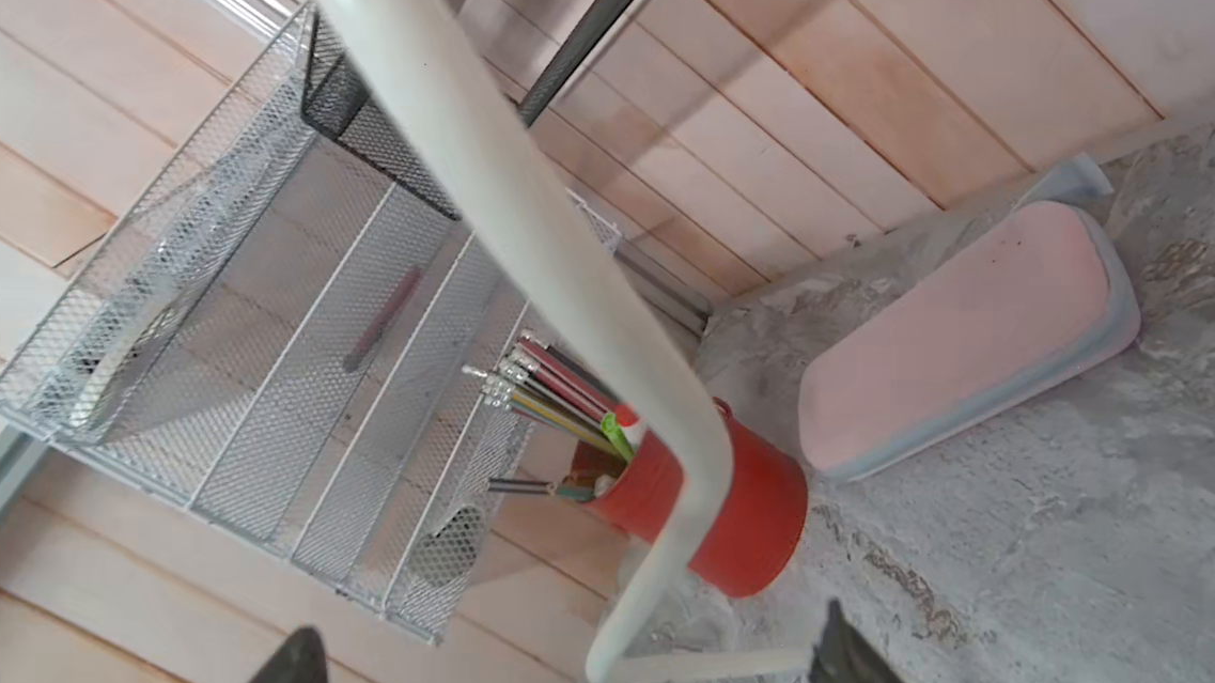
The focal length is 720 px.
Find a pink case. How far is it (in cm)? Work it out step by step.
Location: (970, 338)
Edges: (818, 474), (1112, 240)
Span in pixels = sqrt((1112 - 818)^2 + (474 - 240)^2) = 376 px
Physical span ≈ 17.5 cm
Depth = focal length * physical span / span in pixels = 720 * 17.5 / 376 = 33.5 cm
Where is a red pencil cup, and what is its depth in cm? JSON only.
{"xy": [759, 509], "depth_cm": 42.0}
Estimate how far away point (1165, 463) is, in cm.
27.4
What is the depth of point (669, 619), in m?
0.497
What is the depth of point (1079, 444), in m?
0.308
